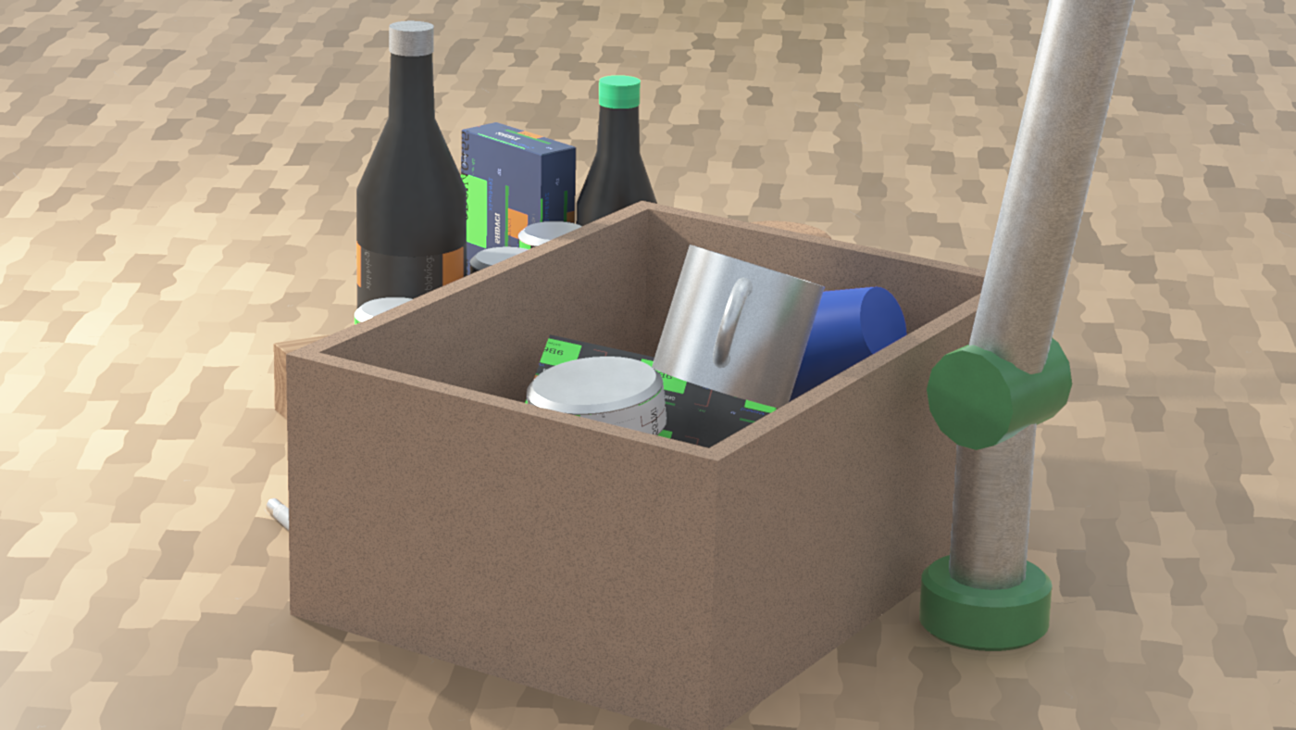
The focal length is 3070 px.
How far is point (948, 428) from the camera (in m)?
1.835
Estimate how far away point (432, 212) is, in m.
2.077
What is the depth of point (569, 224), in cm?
221.8
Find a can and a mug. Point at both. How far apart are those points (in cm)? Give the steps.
Can: pixel (604, 392), depth ≈ 188.5 cm
Mug: pixel (738, 328), depth ≈ 188.3 cm
Offset in the image plane ≈ 9.1 cm
Depth offset = 188.5 − 188.3 = 0.2 cm
Distance = √(offset in the image plane² + depth offset²) = √(9.1² + 0.2²) = 9.1 cm
